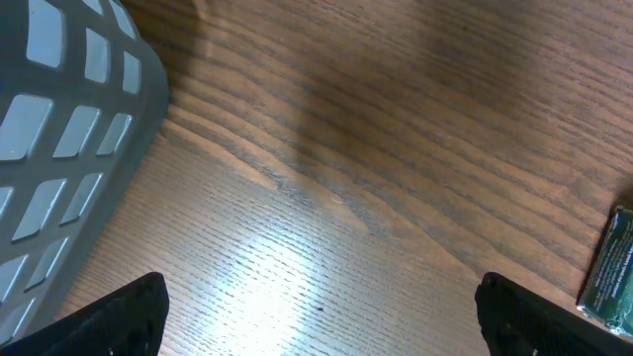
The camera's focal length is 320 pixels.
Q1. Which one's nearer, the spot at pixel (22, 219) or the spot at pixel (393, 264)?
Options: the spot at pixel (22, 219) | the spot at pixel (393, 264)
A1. the spot at pixel (22, 219)

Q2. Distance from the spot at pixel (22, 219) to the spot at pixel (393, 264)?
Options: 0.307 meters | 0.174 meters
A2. 0.174 meters

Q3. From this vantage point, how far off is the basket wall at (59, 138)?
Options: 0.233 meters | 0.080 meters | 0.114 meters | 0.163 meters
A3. 0.114 meters

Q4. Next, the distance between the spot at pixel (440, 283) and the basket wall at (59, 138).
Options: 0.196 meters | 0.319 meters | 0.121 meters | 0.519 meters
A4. 0.196 meters

